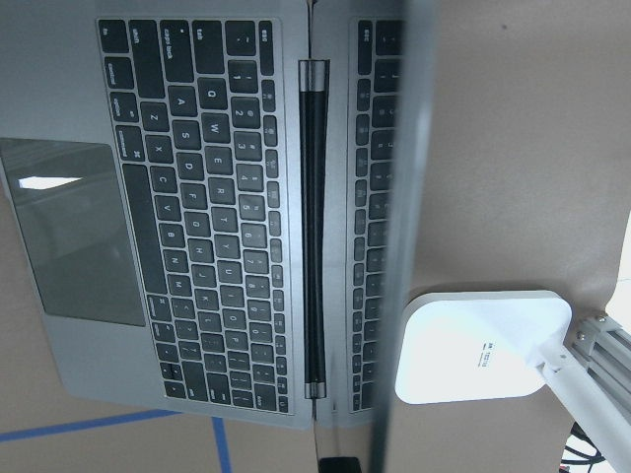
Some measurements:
depth from camera for pixel (259, 384)
Give it in m. ~0.376 m.
Pixel (293, 413) closer than 0.9 m to the lens? (yes/no) Yes.
What's the camera's distance to pixel (342, 200) (m)? ~0.297 m.
Tell which is farther away: pixel (448, 269) or pixel (187, 175). Pixel (448, 269).
Give me the range from the camera to pixel (211, 145). Give it in m. ~0.278 m.
Distance of pixel (105, 211) from the lens (m)? ~0.315 m.
